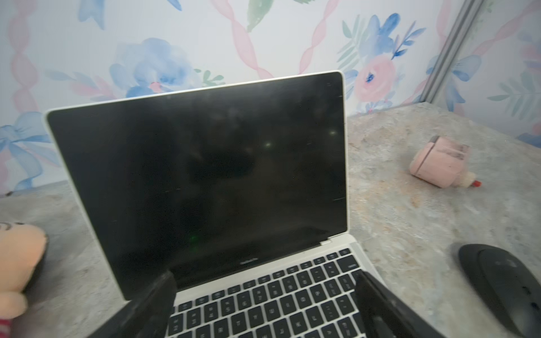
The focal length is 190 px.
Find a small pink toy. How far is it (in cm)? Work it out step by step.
Location: (438, 166)
Edges: (440, 187), (457, 143)
Apparent size = √((457 - 440)² + (187 - 143)²) = 47 px
Real size ≈ 8.1 cm
Distance = focal length · real size / apparent size = 190 · 8.1 / 47 = 32.7 cm
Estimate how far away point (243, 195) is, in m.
0.23
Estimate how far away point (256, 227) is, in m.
0.24
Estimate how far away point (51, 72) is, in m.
0.33
